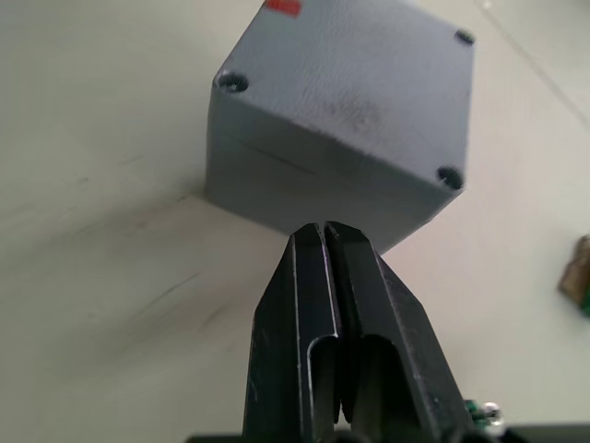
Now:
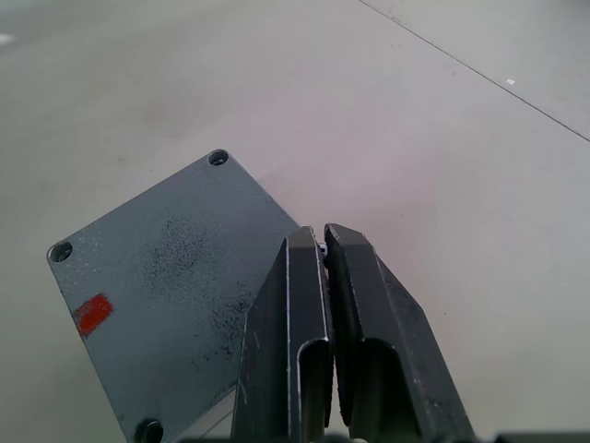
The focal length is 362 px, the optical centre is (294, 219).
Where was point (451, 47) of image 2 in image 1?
out of view
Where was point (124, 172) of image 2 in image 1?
out of view
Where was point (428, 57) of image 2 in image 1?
out of view
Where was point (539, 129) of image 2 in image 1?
[509, 65]
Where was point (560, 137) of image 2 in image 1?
[521, 76]
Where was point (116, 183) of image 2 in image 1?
out of view
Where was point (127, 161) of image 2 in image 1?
out of view
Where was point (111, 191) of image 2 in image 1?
out of view
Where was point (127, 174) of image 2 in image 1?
out of view
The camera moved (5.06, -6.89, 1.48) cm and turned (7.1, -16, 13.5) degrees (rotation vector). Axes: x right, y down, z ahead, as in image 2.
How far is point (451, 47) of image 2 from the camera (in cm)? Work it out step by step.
In image 1: out of view, so can't triangulate
Depth ≈ 24.8 cm
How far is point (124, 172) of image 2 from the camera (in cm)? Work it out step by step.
In image 1: out of view, so can't triangulate
Depth ≈ 20.9 cm
